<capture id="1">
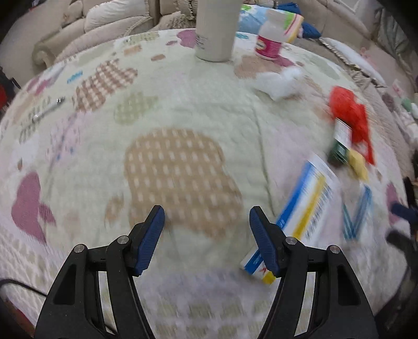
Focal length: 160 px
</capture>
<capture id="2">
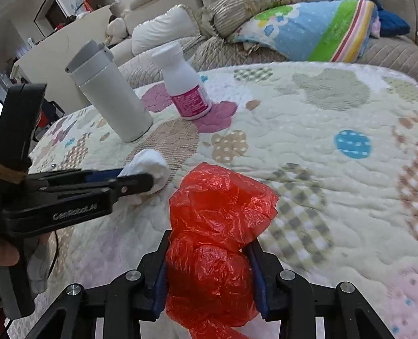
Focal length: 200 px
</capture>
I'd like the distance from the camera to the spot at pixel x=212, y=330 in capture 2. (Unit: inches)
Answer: 3.0 in
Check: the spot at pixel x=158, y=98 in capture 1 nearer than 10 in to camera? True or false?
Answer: true
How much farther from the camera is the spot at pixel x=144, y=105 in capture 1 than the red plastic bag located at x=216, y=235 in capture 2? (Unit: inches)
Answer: 2.9 in
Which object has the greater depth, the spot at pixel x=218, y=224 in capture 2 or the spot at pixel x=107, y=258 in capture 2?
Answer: the spot at pixel x=107, y=258 in capture 2
